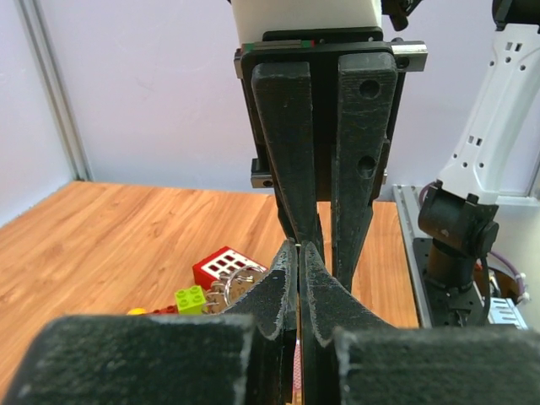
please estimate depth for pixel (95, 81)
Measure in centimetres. Depth: 80.2 cm.
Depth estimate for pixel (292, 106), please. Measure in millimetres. I'd estimate 143 mm.
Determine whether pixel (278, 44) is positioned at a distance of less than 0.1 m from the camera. nope
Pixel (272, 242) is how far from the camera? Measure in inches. That's 24.3 in.
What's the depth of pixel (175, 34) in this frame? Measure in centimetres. I'd estimate 72.4 cm.
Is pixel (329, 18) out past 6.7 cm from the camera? yep
